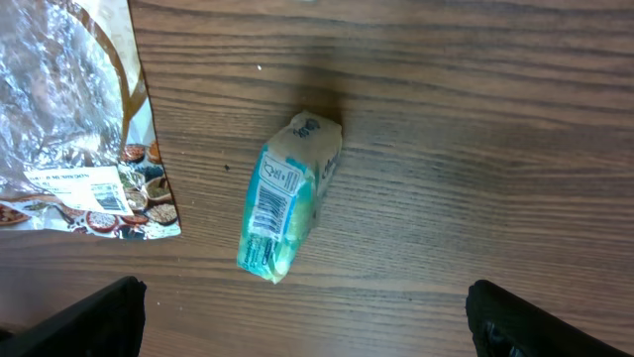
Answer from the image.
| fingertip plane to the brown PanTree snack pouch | 0.104 metres |
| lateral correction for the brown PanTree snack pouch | Left |
